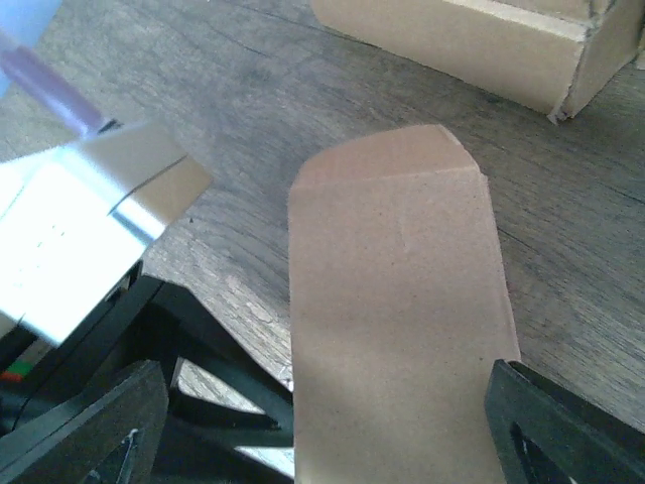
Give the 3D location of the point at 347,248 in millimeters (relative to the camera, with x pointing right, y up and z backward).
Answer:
(8, -2, -124)

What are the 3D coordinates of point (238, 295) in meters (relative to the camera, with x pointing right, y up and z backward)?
(-0.054, -0.036, -0.261)

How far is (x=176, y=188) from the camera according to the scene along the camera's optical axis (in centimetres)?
8.8

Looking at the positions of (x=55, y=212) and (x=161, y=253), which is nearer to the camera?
(x=55, y=212)

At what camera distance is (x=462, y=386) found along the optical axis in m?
0.102

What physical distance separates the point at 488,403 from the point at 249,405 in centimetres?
17.5

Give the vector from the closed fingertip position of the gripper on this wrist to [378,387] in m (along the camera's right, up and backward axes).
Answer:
(0.015, -0.006, -0.015)

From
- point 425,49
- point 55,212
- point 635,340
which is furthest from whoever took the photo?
point 425,49

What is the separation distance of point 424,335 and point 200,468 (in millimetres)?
71

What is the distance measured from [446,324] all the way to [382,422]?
3.2 cm

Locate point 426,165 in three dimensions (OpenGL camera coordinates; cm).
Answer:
(3.3, 2.4, -12.2)

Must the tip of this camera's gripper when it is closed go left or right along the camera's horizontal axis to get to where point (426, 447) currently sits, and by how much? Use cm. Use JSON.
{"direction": "right", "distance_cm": 2.6}

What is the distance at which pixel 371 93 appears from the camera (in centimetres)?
25.7

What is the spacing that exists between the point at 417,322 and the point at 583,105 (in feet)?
0.546

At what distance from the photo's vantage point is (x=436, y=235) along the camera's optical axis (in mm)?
114

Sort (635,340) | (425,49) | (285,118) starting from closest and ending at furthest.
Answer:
1. (635,340)
2. (425,49)
3. (285,118)

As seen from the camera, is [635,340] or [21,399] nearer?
[21,399]

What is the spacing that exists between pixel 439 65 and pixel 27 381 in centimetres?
24.3

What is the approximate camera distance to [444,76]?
23.9 cm

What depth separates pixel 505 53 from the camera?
0.612ft

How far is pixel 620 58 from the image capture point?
18.9 centimetres

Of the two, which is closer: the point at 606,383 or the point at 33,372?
the point at 33,372

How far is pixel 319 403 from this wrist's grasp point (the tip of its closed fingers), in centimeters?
2.4

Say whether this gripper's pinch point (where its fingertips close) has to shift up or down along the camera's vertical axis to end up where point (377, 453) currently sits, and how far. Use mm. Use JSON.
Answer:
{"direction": "down", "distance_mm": 23}

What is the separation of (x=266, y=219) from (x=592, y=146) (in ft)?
0.623

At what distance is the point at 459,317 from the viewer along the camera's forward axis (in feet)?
0.351

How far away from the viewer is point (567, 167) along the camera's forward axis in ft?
0.651
